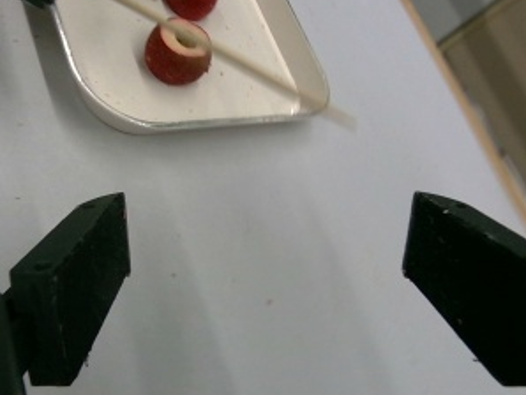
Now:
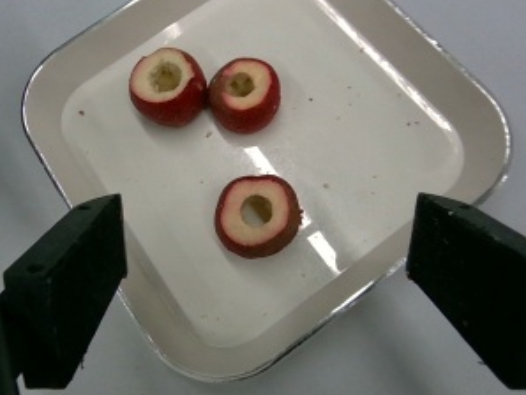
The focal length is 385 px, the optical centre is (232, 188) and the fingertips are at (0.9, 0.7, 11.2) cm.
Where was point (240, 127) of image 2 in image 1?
[180, 8]
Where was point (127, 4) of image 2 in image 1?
out of view
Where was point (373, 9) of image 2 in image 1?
[279, 8]
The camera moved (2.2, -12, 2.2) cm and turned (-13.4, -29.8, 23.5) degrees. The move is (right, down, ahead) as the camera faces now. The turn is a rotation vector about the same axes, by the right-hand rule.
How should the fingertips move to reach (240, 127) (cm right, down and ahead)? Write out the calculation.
Same point in image 1: (180, 8)
Lens distortion: small
Without the rotation = (180, 8) rotated by (13.4, 29.8, -23.5) degrees = (287, -121)
Shift in y = -121 − 127 = -248 px
Pixels from centre = -121 − 188 = -309 px
Depth = (focal length × move down − pixels from centre × move ahead) / shift = (385 × (-12) − (-309) × 2.2) / (-248) = (-4620 − (-679.8)) / (-248) = -3940.2 / (-248) = 15.9 cm
Right of the camera = (x − centre x) × depth / focal length = (240 − 232) × 15.9 / 385 = 0.3 cm
Down from the camera = (y − centre y) × depth / focal length = (127 − 188) × 15.9 / 385 = -2.5 cm
From the fingertips = (right, down, depth) − fingertips = (0.3, -2.5, 15.9) − (0.9, 0.7, 11.2) = (-0.6, -3.2, 4.7) cm
Between the fingers? no
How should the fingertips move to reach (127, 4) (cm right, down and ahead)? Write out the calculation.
Same point in image 1: out of view, so can't triangulate
Estimated depth ≈ 16.6 cm
Right of the camera = (x − centre x) × depth / focal length = (127 − 232) × 16.6 / 385 = -4.5 cm
Down from the camera = (y − centre y) × depth / focal length = (4 − 188) × 16.6 / 385 = -7.9 cm
From the fingertips = (right, down, depth) − fingertips = (-4.5, -7.9, 16.6) − (0.9, 0.7, 11.2) = (-5.4, -8.6, 5.4) cm
Between the fingers? no
